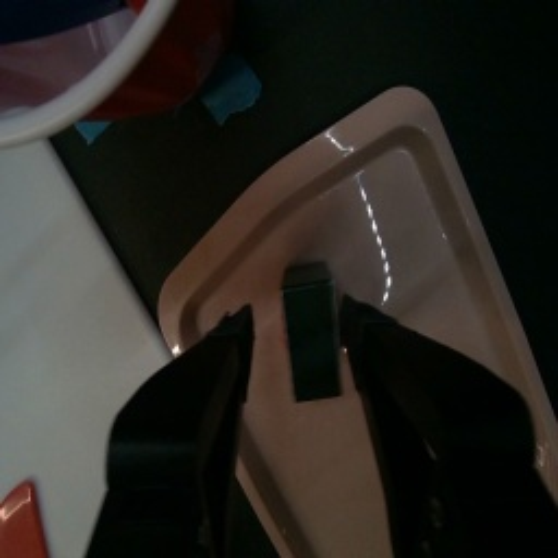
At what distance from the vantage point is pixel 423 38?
0.151 m

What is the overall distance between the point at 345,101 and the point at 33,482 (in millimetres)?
226

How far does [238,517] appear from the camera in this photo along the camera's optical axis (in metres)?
0.191

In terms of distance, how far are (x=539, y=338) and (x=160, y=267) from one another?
19.4 cm

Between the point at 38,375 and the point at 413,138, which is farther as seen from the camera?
the point at 38,375

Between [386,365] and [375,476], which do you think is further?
[375,476]

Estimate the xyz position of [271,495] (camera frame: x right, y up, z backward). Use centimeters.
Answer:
(-0.5, -8.9, -18.6)

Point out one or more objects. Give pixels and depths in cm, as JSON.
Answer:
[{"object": "pink tray", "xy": [415, 208], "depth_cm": 16.2}]

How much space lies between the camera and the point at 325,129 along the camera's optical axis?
158 mm

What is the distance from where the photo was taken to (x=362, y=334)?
11.6cm

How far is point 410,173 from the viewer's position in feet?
0.523

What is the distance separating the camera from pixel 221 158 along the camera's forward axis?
161 millimetres

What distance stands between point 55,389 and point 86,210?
76 mm

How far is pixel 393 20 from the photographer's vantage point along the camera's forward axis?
150 millimetres

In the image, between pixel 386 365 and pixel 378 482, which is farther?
pixel 378 482

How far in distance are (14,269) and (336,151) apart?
0.167m

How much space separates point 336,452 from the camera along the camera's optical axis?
185mm

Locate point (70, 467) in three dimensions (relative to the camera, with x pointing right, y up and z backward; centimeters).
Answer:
(-11.7, -7.8, -18.8)
